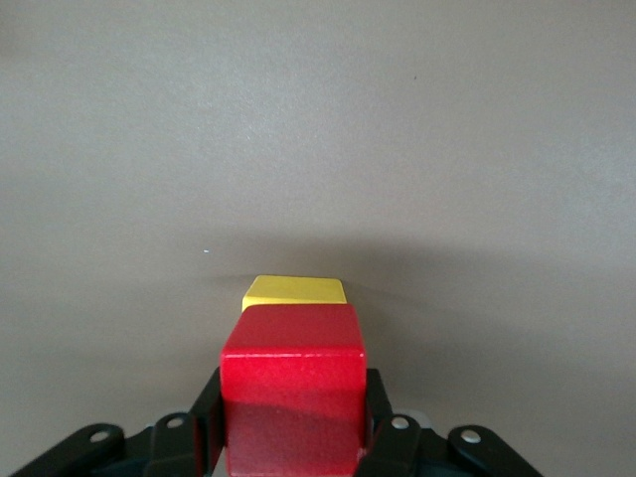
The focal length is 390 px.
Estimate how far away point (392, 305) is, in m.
0.231
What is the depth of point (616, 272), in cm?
23.0
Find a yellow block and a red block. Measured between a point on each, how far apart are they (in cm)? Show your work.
Yellow block: at (295, 290), depth ~ 20.3 cm
Red block: at (293, 389), depth ~ 13.5 cm
Gap in the image plane ~ 2.6 cm
Depth gap = 20.3 - 13.5 = 6.8 cm
Straight-line distance = sqrt(gap in the image plane**2 + depth gap**2) = sqrt(2.6**2 + 6.8**2) = 7.3 cm
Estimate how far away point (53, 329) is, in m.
0.230
